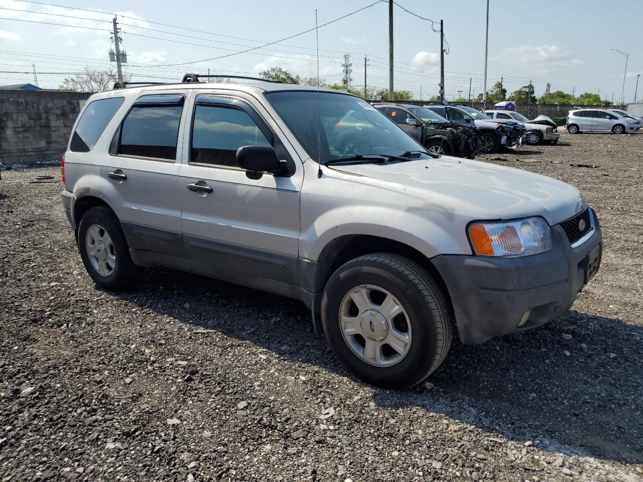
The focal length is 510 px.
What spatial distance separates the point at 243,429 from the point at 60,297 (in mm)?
2933

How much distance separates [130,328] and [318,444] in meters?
2.16

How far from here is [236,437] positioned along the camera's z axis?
2.78 meters

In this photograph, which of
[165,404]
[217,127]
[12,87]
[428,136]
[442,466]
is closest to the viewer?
[442,466]

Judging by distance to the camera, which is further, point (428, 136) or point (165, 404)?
point (428, 136)

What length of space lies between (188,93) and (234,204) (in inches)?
45.5

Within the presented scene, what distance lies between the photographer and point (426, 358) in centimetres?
295

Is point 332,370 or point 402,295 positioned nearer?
point 402,295

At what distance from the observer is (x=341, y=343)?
3295mm

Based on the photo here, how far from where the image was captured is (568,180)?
12023 mm

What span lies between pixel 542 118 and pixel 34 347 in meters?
25.5

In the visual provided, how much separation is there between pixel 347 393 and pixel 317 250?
925 mm

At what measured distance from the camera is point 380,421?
291cm

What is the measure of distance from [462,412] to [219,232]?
2.11m

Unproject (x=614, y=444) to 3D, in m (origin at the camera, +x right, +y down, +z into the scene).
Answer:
(1.53, 1.06, 2.68)

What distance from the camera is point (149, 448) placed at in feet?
8.83

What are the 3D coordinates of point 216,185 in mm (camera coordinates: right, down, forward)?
(-786, -415, 3838)

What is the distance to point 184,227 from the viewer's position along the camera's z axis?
13.5 ft

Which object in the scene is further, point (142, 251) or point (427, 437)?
point (142, 251)

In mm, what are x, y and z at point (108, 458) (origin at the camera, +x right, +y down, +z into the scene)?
(-1083, 1108, 2615)

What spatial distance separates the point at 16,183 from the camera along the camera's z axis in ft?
42.8

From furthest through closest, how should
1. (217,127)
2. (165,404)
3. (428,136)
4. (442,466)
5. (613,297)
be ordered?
1. (428,136)
2. (613,297)
3. (217,127)
4. (165,404)
5. (442,466)

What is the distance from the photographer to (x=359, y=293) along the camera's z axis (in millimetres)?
3154
